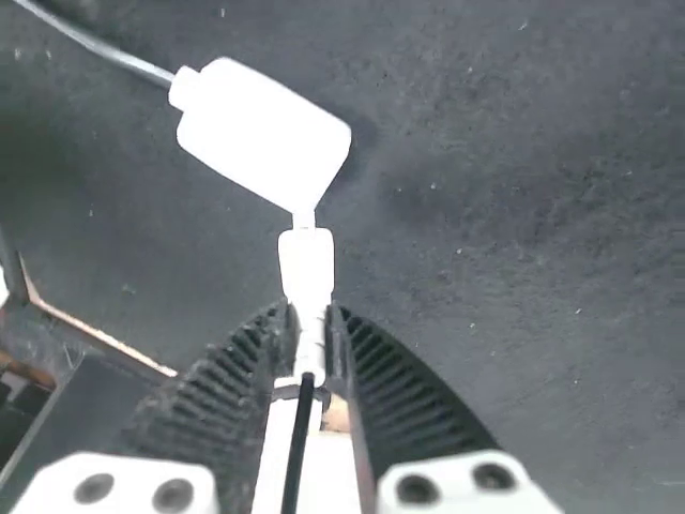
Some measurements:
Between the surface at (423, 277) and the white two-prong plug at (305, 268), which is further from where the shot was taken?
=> The surface at (423, 277).
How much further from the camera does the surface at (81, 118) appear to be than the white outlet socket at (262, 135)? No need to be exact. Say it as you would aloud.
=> Thirty-five millimetres.
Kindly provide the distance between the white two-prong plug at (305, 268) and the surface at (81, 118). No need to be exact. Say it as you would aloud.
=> Ninety-nine millimetres.
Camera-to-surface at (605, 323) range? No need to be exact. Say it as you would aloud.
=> Two hundred ten millimetres.
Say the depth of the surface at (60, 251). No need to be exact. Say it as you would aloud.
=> Two hundred three millimetres.
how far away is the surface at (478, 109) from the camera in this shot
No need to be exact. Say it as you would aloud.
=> One hundred fifty-eight millimetres.
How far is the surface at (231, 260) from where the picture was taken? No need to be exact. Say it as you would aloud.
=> Two hundred one millimetres.
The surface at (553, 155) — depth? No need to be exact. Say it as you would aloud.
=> One hundred sixty-six millimetres.
